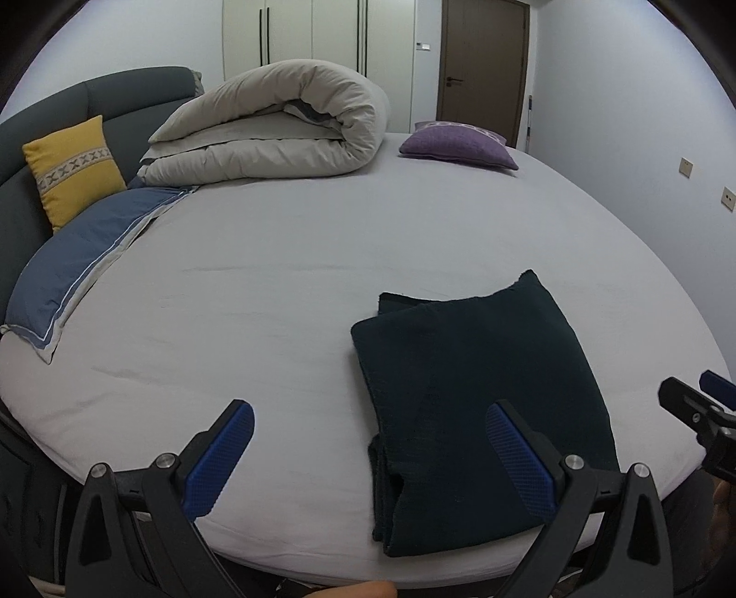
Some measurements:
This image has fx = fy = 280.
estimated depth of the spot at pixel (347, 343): 28.8 cm
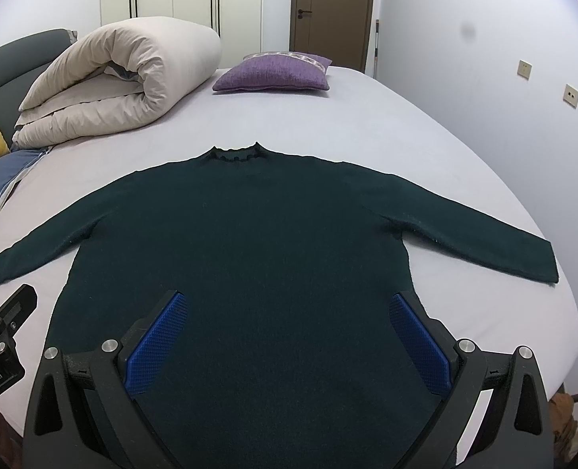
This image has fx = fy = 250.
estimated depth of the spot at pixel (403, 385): 19.0 cm
